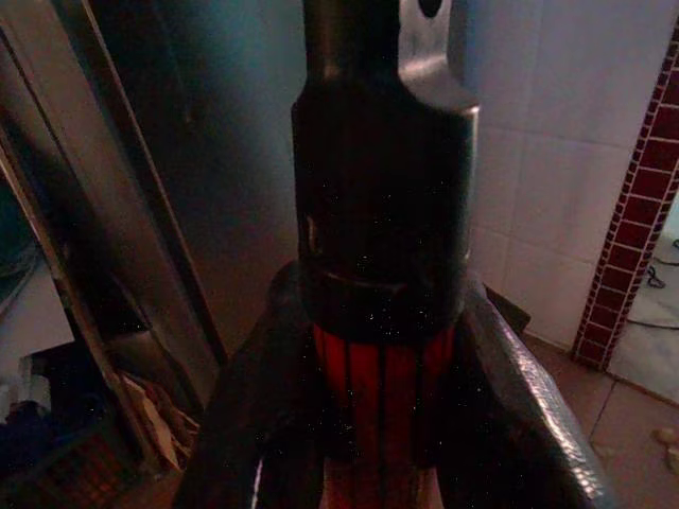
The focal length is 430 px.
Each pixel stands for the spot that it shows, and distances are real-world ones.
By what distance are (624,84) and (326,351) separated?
750 millimetres

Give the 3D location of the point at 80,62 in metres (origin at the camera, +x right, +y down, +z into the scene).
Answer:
(-0.212, -0.155, 0.350)

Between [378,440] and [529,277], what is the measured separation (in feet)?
2.944

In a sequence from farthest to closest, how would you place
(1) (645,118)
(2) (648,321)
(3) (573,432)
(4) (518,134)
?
(2) (648,321), (4) (518,134), (1) (645,118), (3) (573,432)

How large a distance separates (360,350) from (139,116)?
366mm

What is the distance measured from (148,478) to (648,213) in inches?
37.39

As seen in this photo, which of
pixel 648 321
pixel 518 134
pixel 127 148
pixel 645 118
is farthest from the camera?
pixel 648 321

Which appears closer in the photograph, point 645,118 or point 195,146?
point 195,146

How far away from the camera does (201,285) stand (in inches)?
17.72

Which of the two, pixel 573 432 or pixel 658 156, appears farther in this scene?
pixel 658 156

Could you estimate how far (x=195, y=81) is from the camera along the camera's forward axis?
0.382 meters

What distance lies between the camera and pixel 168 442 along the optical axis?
70.2 cm

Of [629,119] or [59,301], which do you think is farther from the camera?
[629,119]

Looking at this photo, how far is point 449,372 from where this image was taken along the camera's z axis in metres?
0.065

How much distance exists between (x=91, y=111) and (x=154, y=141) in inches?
2.66

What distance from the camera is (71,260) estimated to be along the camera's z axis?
0.597 meters

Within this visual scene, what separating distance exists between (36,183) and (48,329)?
0.613 feet

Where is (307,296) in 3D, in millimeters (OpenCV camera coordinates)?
(-5, 6, 63)

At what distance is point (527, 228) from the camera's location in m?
0.837

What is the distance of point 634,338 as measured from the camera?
0.908 meters

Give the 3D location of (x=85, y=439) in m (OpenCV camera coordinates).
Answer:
(-0.378, 0.276, 0.636)

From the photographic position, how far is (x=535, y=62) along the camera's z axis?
697 millimetres

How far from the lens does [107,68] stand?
13.23 inches
